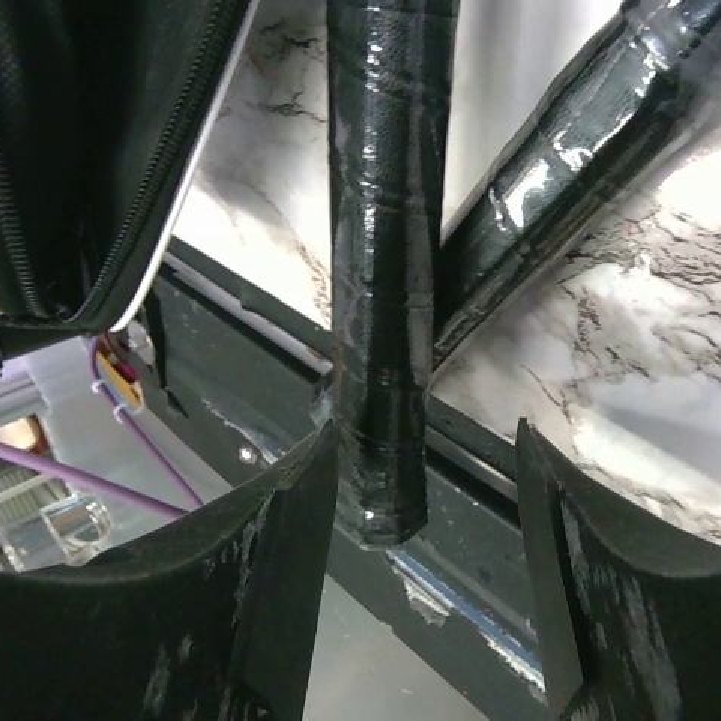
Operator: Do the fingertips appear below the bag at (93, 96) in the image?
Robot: Yes.
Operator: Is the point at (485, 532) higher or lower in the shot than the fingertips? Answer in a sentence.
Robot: In the shot, the point at (485, 532) appears lower than the fingertips.
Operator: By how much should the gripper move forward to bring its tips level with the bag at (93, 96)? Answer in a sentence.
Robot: The forward distance from the fingertips along the tool axis to the bag is 6.9 cm.
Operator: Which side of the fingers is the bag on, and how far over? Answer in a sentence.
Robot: Measured left/right from the fingertips, the bag sits 8.5 cm left.
